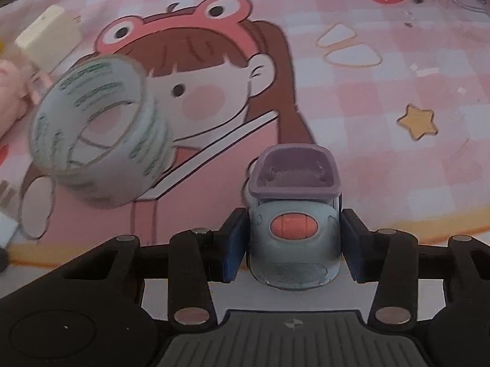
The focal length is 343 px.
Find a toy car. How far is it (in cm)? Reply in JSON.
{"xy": [294, 225], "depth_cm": 11.9}
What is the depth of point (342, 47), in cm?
23.8
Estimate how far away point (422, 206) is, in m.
0.172
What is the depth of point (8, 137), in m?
0.211
